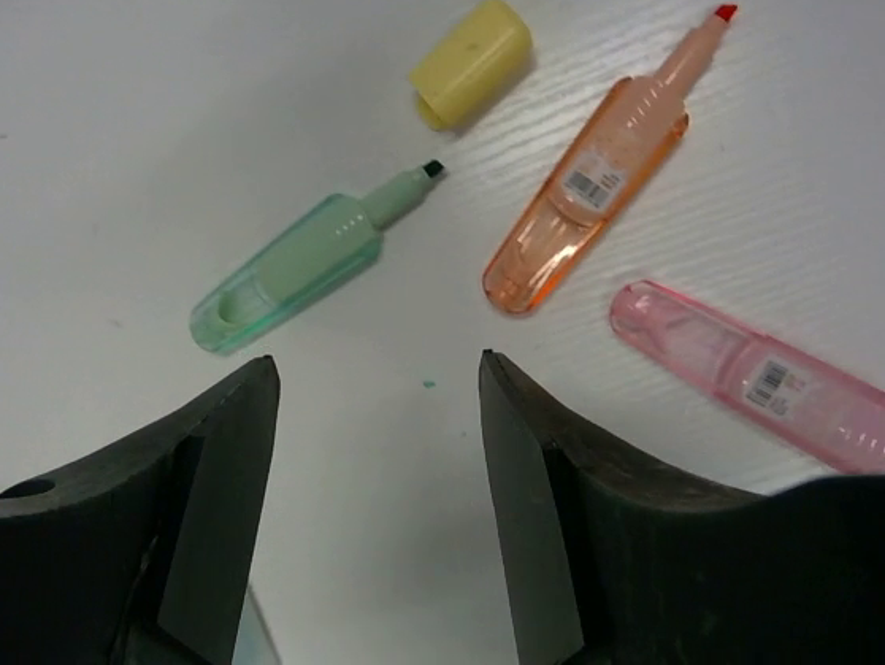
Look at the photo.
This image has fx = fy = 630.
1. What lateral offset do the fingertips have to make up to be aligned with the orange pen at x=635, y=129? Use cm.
Approximately 8.0 centimetres right.
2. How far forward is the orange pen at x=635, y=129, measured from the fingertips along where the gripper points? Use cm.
8.3 centimetres forward.
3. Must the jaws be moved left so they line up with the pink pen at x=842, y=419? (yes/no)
No.
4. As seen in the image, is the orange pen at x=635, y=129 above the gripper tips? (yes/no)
Yes.
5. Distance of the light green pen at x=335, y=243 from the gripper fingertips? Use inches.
My estimate: 3.4 inches.
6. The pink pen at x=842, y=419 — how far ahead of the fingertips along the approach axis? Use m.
Approx. 0.007 metres.
